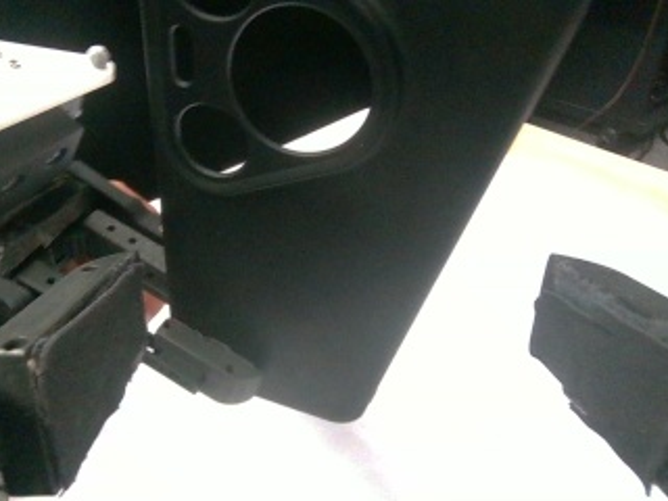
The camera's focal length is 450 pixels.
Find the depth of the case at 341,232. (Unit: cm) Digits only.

12

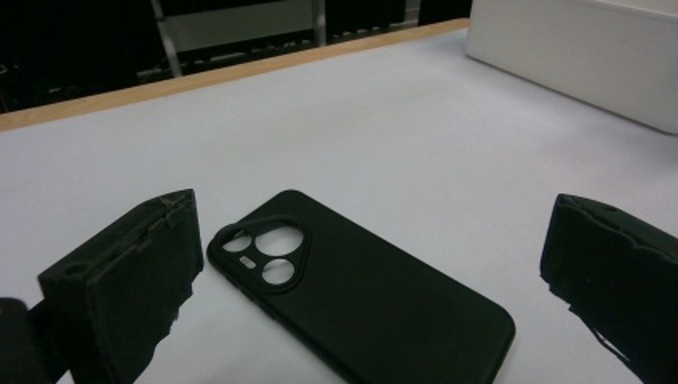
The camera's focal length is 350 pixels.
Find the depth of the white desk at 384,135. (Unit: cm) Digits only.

32

